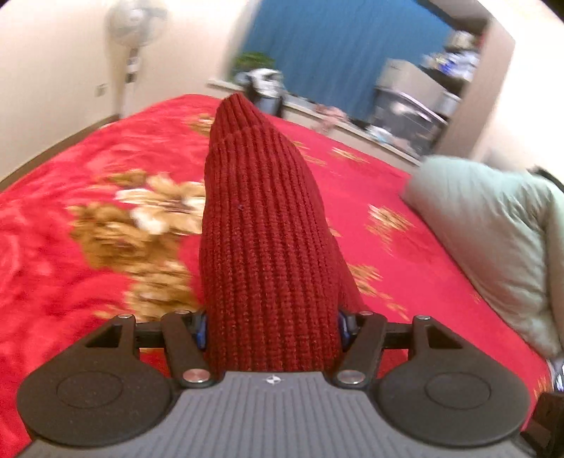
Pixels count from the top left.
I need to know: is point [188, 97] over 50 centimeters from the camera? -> yes
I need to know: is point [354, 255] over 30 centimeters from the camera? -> yes
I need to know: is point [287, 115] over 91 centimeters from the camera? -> yes
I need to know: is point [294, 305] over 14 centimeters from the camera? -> no
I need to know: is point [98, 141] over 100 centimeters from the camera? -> no
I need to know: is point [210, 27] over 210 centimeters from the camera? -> no
